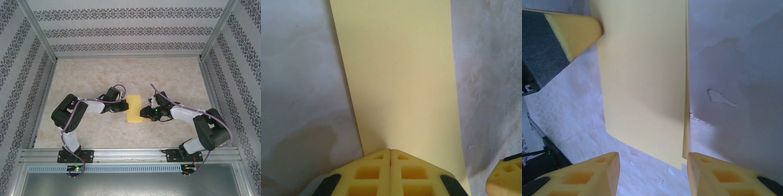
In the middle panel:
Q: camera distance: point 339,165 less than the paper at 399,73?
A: Yes
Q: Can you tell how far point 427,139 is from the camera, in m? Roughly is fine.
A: Somewhere near 0.12 m.
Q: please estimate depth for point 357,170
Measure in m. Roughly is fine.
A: Somewhere near 0.07 m.
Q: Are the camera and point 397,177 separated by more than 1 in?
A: Yes
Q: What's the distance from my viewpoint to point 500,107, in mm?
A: Around 218 mm.
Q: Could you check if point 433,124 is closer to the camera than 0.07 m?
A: No
